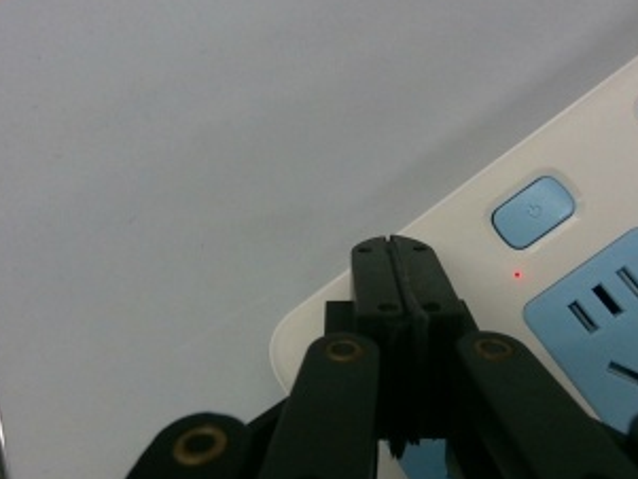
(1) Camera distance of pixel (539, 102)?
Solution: Looks like 13.6 cm.
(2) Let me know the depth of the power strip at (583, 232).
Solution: 9.9 cm.
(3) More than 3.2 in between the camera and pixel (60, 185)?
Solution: yes
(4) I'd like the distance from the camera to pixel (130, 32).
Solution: Pixel (130, 32) sits about 18.6 cm away.
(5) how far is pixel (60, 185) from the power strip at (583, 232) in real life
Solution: About 18.0 cm, straight-line.
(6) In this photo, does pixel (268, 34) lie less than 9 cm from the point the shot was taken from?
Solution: no
